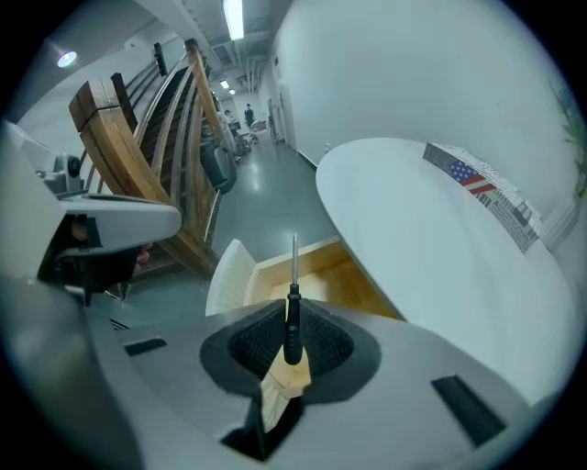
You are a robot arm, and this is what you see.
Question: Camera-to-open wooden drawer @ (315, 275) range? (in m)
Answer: 0.327

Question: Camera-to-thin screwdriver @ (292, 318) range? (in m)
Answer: 0.103

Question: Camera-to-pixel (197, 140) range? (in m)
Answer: 1.235

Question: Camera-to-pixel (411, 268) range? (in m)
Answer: 0.085

